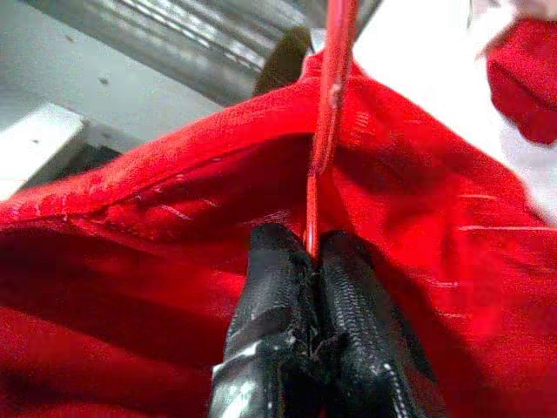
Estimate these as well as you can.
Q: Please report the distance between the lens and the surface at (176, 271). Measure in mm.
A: Estimated at 119 mm.
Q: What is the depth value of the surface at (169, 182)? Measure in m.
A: 0.089 m, roughly.
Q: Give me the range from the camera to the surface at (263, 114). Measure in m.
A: Maybe 0.089 m.
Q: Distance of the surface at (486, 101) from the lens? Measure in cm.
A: About 27.9 cm.
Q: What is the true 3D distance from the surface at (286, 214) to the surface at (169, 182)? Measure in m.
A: Straight line: 0.038 m.
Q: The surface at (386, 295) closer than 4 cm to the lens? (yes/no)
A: no
